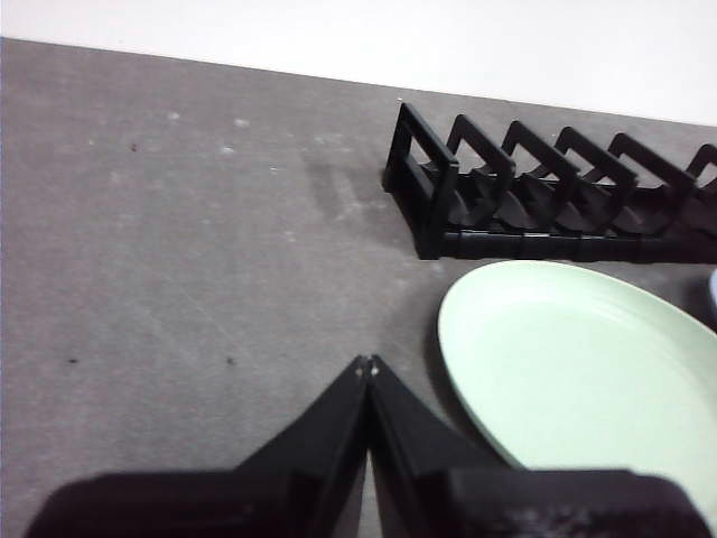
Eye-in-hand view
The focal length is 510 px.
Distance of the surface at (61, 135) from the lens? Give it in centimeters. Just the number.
41.7
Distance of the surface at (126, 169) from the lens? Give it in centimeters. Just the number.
39.5
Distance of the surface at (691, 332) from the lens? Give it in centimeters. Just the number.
33.1
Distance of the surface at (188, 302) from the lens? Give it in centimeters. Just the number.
29.2
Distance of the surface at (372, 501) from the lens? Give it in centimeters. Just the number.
21.9
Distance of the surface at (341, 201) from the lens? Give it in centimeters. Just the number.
42.7
